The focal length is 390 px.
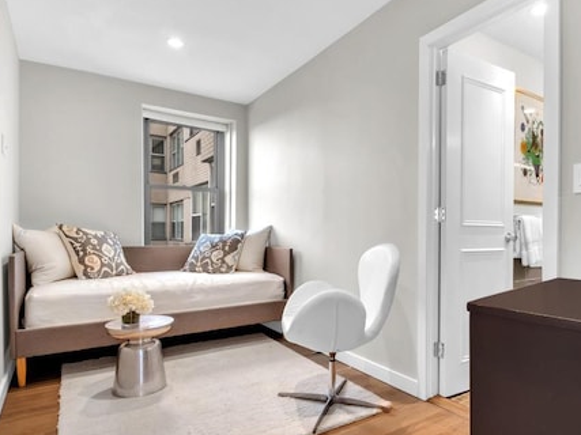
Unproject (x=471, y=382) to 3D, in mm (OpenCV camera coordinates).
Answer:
(375, 342, 755)

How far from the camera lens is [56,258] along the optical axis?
3.16m

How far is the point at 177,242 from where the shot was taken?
4.48m

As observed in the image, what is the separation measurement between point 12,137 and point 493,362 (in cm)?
349

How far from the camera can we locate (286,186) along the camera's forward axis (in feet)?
12.2

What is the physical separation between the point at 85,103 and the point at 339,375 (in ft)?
10.8

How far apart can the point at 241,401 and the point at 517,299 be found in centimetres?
182

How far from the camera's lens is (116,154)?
402 centimetres

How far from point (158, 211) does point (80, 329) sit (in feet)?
5.83

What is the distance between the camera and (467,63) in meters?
2.29

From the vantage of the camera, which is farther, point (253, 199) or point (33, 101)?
point (253, 199)

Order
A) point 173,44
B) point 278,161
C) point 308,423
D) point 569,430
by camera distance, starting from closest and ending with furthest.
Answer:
point 569,430 < point 308,423 < point 173,44 < point 278,161

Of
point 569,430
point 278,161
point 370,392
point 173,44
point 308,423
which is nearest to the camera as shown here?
point 569,430

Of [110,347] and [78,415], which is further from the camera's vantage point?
[110,347]

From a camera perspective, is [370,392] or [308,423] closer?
[308,423]

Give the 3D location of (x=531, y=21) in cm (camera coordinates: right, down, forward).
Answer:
(162, -132, 253)

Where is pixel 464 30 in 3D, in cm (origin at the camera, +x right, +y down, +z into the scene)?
(91, -97, 200)

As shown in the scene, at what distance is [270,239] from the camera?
157 inches

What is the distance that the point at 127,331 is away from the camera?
2359 mm

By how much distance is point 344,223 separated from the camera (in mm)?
2886

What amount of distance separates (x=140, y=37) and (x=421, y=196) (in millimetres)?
2401

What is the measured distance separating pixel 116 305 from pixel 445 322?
192 cm

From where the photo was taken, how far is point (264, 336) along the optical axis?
363cm
